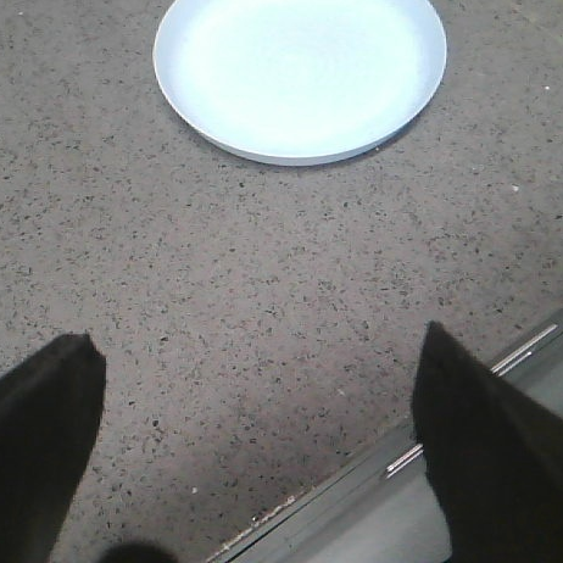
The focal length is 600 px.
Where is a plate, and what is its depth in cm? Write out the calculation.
Position in the image: (291, 70)
Edges: (155, 71), (442, 71)
Apparent size = 442 - 155 = 287 px
True size ≈ 17.7 cm
Distance from the camera = focal length · true size / apparent size = 600 · 17.7 / 287 = 37.0 cm
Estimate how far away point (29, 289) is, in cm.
32.3
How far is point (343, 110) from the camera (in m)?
0.37
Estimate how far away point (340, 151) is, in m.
0.34
